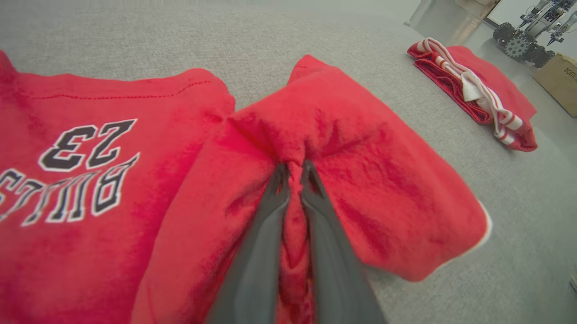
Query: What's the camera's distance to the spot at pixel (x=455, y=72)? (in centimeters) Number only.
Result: 24.9
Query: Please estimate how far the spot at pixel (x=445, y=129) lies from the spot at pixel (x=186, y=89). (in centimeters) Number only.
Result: 23.2
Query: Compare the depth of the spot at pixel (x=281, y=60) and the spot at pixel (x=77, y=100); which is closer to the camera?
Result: spot at pixel (x=77, y=100)
